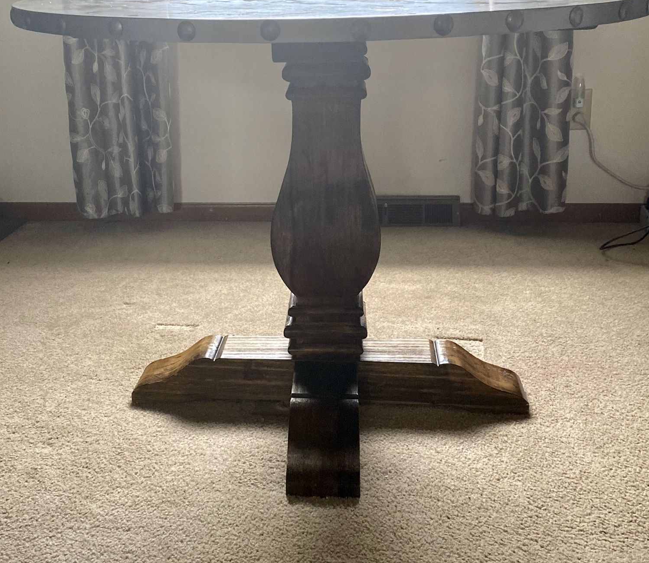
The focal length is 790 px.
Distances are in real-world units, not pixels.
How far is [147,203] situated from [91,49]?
541 millimetres

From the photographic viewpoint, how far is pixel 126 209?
278cm

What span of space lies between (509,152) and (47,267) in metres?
1.52

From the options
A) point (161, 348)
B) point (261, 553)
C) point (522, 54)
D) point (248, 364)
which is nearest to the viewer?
point (261, 553)

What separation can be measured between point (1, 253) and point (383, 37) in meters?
1.96

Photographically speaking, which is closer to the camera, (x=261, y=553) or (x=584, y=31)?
(x=261, y=553)

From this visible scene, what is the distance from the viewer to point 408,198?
2.80 m

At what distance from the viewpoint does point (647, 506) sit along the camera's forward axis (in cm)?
130

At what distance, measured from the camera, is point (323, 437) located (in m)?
1.40

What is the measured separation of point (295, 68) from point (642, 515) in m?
0.93

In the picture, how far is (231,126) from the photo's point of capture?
110 inches

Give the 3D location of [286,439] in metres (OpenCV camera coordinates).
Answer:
(-0.07, 0.30, 1.52)

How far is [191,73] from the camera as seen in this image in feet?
9.06

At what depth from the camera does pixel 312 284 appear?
1499 mm

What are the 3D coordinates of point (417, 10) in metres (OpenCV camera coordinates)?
(0.14, -0.40, 1.15)

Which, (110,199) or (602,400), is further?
(110,199)

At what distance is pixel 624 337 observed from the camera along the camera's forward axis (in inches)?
75.3

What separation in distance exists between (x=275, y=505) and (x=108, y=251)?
1.52 m

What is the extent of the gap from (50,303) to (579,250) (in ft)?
5.28

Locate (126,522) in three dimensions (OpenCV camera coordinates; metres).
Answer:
(-0.32, 0.38, 1.29)

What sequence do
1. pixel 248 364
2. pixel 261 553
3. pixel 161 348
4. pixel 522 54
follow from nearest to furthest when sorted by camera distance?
pixel 261 553, pixel 248 364, pixel 161 348, pixel 522 54

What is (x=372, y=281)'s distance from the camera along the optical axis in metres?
2.31

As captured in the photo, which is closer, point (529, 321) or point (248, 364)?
point (248, 364)
